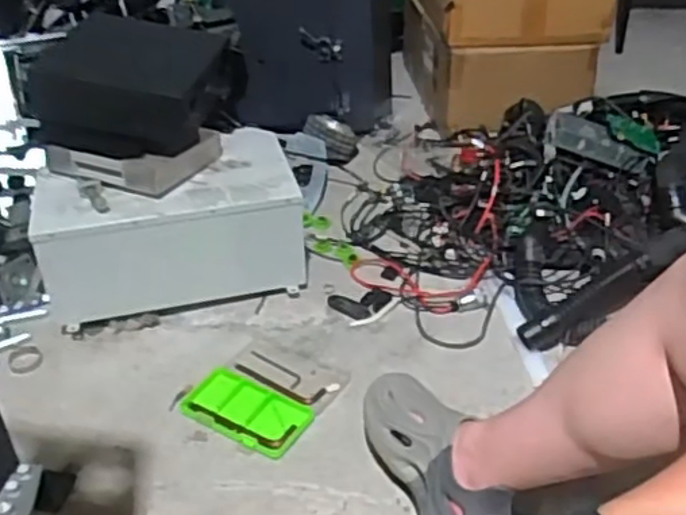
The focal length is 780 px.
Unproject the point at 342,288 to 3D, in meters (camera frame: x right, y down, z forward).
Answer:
(-0.001, 0.055, 1.403)

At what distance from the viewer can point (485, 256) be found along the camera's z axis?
143.5cm

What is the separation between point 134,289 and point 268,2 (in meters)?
0.722

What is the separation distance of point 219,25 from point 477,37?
1.827 feet

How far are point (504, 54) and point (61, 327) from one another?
3.574 feet

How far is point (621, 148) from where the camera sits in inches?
59.61

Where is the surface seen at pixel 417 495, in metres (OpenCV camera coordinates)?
(0.094, 0.297, 0.983)

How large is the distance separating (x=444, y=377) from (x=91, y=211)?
24.32 inches

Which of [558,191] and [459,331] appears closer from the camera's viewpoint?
[459,331]

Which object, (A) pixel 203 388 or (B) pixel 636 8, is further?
(B) pixel 636 8

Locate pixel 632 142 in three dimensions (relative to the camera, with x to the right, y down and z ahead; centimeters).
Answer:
(56.4, -22.4, 150.6)

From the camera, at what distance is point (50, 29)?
160.3 centimetres

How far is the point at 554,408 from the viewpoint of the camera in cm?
83.0

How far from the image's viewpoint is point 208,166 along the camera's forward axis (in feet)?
4.530

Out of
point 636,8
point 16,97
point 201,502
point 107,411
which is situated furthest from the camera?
point 636,8

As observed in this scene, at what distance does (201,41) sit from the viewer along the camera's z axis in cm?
157.9

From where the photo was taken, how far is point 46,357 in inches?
51.14

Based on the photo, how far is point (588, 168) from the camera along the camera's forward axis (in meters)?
1.502

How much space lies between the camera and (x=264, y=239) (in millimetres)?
1339

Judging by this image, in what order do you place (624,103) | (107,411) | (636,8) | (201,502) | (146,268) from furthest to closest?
(636,8) > (624,103) > (146,268) > (107,411) > (201,502)

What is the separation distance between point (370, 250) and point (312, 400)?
1.280 ft

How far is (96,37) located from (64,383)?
26.73 inches
